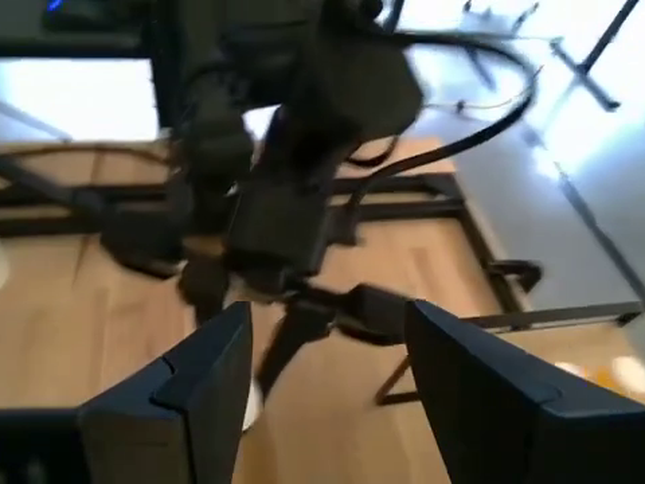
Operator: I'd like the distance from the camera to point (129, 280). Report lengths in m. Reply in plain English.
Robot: Somewhere near 0.521 m.
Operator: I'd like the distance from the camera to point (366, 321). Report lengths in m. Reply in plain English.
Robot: Somewhere near 0.265 m.
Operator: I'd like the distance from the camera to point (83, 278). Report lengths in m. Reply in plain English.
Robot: Somewhere near 0.511 m.
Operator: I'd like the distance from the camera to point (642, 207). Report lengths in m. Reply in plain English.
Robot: Somewhere near 2.236 m.
